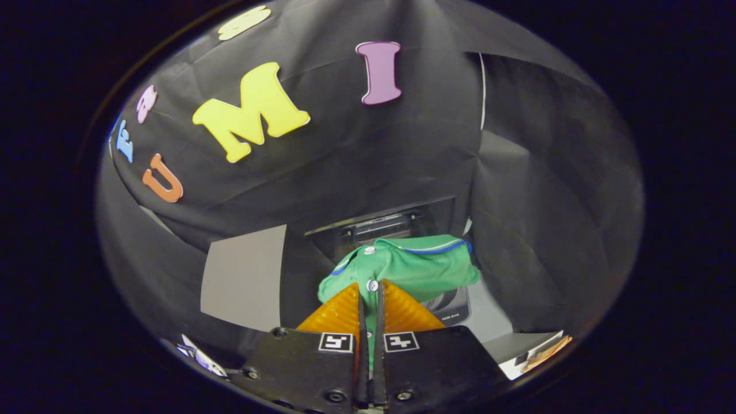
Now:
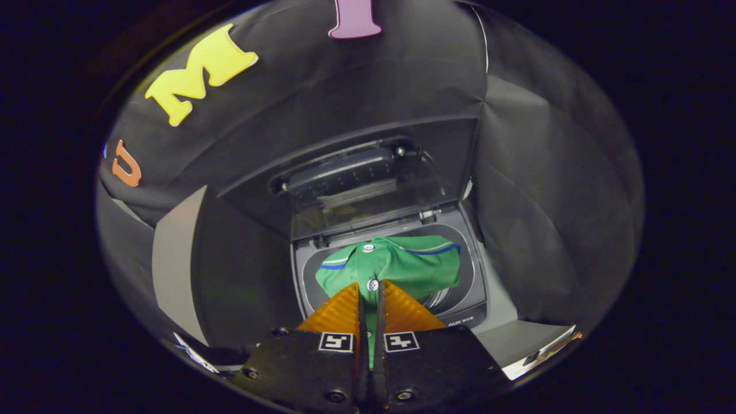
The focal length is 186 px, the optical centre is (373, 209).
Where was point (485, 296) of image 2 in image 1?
[469, 299]
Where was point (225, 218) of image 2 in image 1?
[301, 247]
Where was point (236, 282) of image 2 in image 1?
[307, 289]
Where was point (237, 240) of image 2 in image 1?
[308, 261]
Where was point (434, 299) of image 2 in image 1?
[433, 304]
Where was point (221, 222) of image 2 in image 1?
[299, 250]
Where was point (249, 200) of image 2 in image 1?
[323, 237]
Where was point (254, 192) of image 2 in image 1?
[329, 233]
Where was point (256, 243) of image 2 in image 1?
[318, 264]
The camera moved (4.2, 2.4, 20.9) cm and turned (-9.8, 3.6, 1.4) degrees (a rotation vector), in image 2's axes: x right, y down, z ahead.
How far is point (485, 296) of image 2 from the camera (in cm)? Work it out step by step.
Match in image 1: (469, 299)
Lens distortion: too large to triangulate
Depth by eye ≈ 25.6 cm
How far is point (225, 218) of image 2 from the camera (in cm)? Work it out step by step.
Match in image 1: (301, 247)
Lens distortion: too large to triangulate
Depth by eye ≈ 24.4 cm
